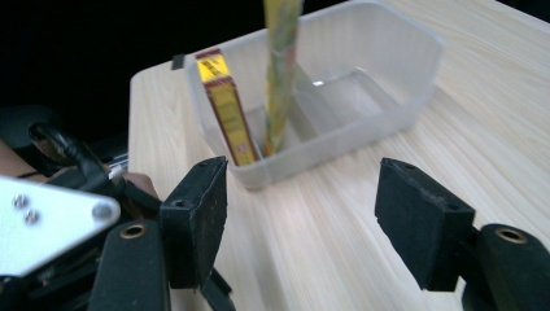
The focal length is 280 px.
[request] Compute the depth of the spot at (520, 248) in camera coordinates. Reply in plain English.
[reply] From the look of it, the spot at (520, 248) is 0.060 m from the camera.
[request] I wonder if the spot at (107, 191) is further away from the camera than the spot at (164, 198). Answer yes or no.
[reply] no
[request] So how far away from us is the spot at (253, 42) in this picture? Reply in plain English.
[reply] From the look of it, the spot at (253, 42) is 0.326 m from the camera.
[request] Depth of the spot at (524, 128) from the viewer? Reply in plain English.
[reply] The distance between the lens and the spot at (524, 128) is 0.291 m.
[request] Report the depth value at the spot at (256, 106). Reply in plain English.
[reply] The estimated depth of the spot at (256, 106) from the camera is 0.384 m.
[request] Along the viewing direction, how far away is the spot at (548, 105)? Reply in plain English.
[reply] In camera coordinates, the spot at (548, 105) has a depth of 0.304 m.
